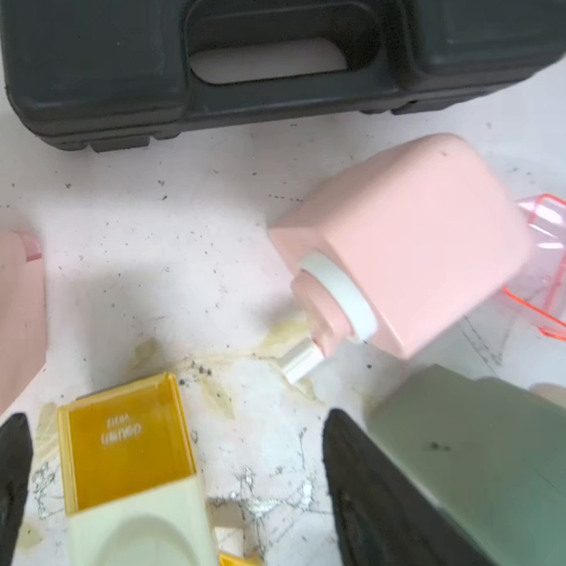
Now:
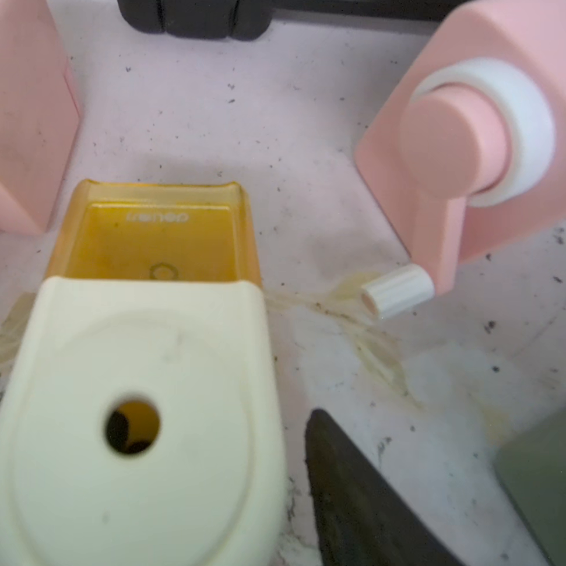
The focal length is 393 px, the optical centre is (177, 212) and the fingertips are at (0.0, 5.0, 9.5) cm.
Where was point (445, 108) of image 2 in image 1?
[309, 298]
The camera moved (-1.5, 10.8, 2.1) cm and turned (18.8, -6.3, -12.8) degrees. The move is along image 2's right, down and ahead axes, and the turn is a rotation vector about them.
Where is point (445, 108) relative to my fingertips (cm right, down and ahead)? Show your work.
Same point in image 1: (309, 298)
Lens distortion: small
With the camera's turn undone = (309, 298) rotated by (-18.8, 6.3, 12.8) degrees = (341, 497)
Disparity in y = 497 − 108 = 389 px
Pixels from centre = 497 − 212 = 285 px
Depth = (focal length × move down − pixels from centre × move ahead) ÷ disparity = (393 × 10.8 − 285 × 2.1) ÷ 389 = (4244.4 − 598.5) ÷ 389 = 3645.9 ÷ 389 = 9.4 cm
Right of the camera ≈ 6.4 cm
Down from the camera ≈ -2.3 cm
From the fingertips = (right, down, depth) − fingertips = (6.4, -2.3, 9.4) − (0.0, 5.0, 9.5) = (6.4, -7.3, -0.1) cm
If I closed now, would that point be between the fingertips? no
